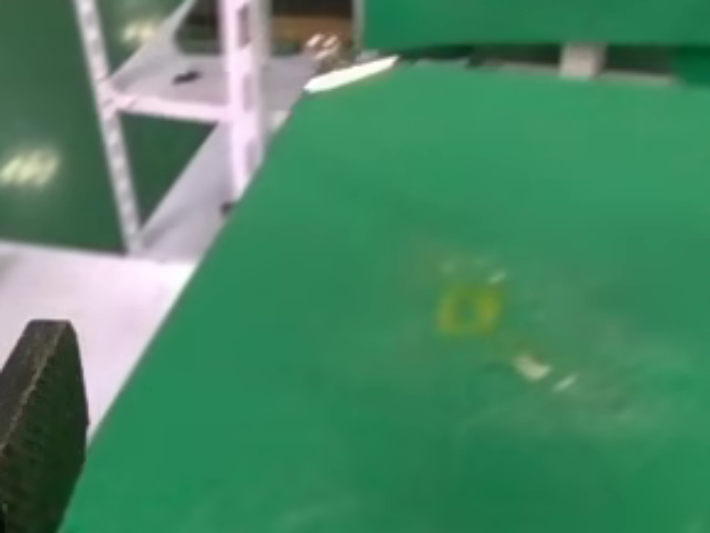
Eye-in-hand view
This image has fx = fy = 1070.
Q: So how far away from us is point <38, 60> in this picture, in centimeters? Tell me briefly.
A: The distance from the camera to point <38, 60> is 238.2 centimeters.
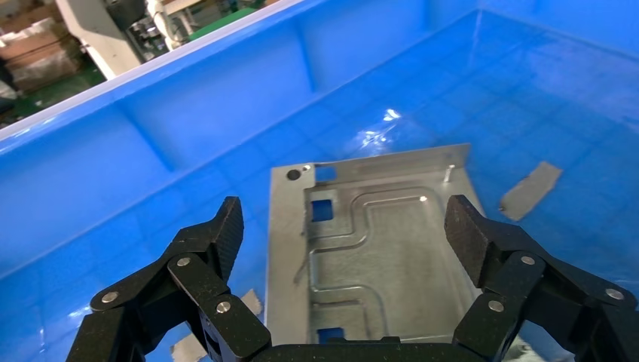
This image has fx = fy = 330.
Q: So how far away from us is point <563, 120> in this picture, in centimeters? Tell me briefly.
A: The distance from the camera to point <563, 120> is 26.8 centimeters.
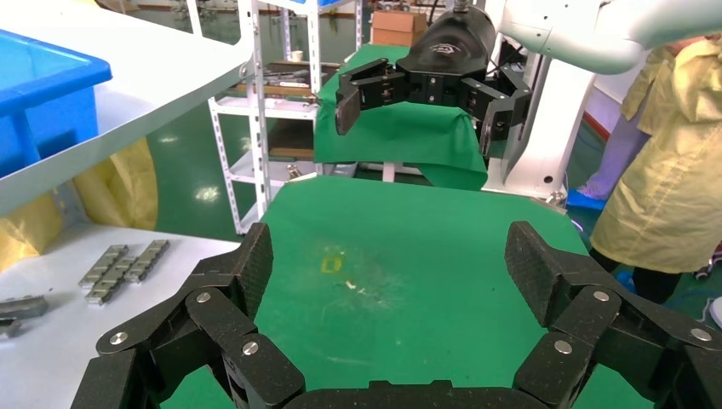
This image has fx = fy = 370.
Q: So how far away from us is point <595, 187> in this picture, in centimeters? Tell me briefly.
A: The distance from the camera to point <595, 187> is 209.7 centimeters.
